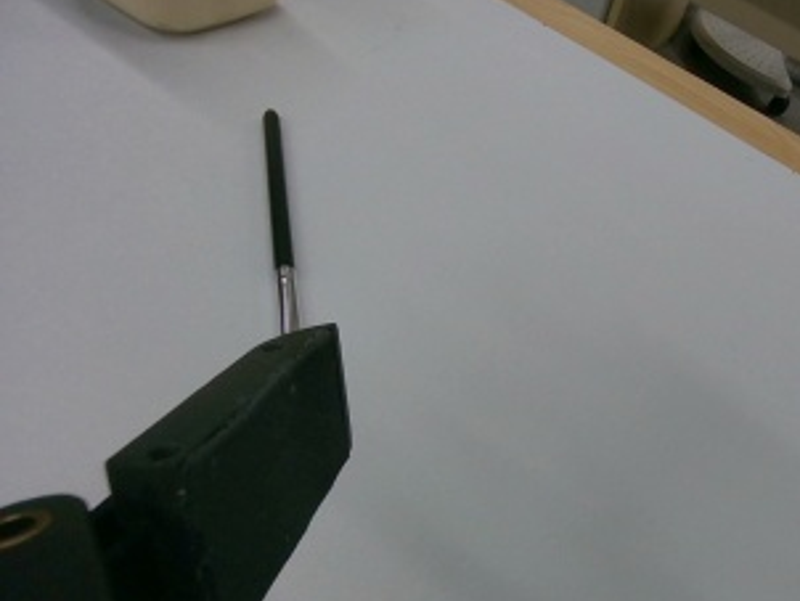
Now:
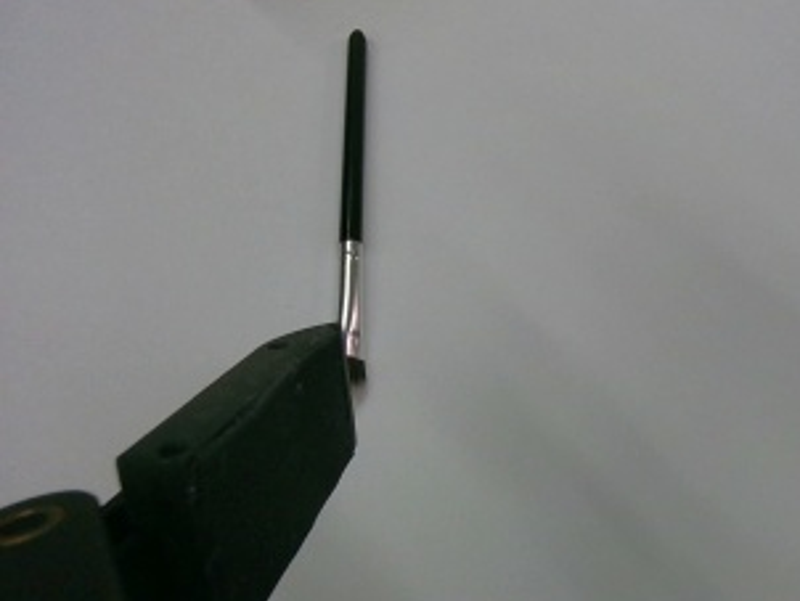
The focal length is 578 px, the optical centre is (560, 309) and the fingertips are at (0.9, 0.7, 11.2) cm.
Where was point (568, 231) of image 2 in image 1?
[474, 251]
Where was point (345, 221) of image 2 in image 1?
[278, 251]
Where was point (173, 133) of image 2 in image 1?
[106, 195]
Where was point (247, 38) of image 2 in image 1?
[168, 120]
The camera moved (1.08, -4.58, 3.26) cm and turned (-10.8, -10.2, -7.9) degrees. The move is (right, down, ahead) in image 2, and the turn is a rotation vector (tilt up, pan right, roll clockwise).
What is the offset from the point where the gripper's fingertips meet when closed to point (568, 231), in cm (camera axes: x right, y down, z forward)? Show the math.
In image 1: (474, 251)
Lens distortion: small
Without the rotation = (474, 251) rotated by (10.8, 10.2, 7.9) degrees = (593, 134)
Parallax in y = 134 - 231 = -97 px
Pixels from centre = 134 - 309 = -175 px
Depth = (focal length * move down - pixels from centre * move ahead) / parallax = (578 * (-4.58) - (-175) * 3.26) / (-97) = (-2647.24 - (-570.5)) / (-97) = -2076.74 / (-97) = 21.4 cm
Right of the camera = (x - centre x) * depth / focal length = (568 - 560) * 21.4 / 578 = 0.3 cm
Down from the camera = (y - centre y) * depth / focal length = (231 - 309) * 21.4 / 578 = -2.9 cm
From the fingertips = (right, down, depth) - fingertips = (0.3, -2.9, 21.4) - (0.9, 0.7, 11.2) = (-0.6, -3.6, 10.2) cm
Between the fingers? no
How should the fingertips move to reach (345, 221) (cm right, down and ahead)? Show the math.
In image 1: (278, 251)
Lens distortion: small
Without the rotation = (278, 251) rotated by (10.8, 10.2, 7.9) degrees = (405, 114)
Parallax in y = 114 - 221 = -107 px
Pixels from centre = 114 - 309 = -195 px
Depth = (focal length * move down - pixels from centre * move ahead) / parallax = (578 * (-4.58) - (-195) * 3.26) / (-107) = (-2647.24 - (-635.7)) / (-107) = -2011.54 / (-107) = 18.8 cm
Right of the camera = (x - centre x) * depth / focal length = (345 - 560) * 18.8 / 578 = -7.0 cm
Down from the camera = (y - centre y) * depth / focal length = (221 - 309) * 18.8 / 578 = -2.9 cm
From the fingertips = (right, down, depth) - fingertips = (-7.0, -2.9, 18.8) - (0.9, 0.7, 11.2) = (-7.9, -3.6, 7.6) cm
Between the fingers? no
